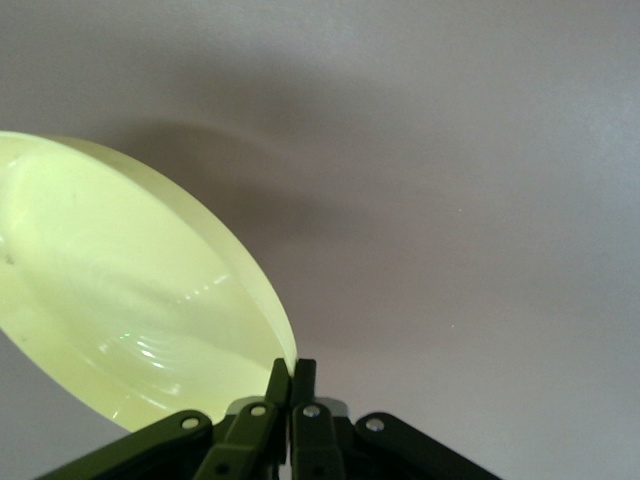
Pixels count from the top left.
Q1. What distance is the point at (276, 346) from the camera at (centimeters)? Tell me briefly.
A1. Roughly 16.9cm from the viewpoint.

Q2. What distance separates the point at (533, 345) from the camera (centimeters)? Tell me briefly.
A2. 43.4cm, roughly.

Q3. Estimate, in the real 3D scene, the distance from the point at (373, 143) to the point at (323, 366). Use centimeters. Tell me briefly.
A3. 23.3cm

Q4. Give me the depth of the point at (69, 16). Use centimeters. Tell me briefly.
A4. Somewhere near 24.0cm.

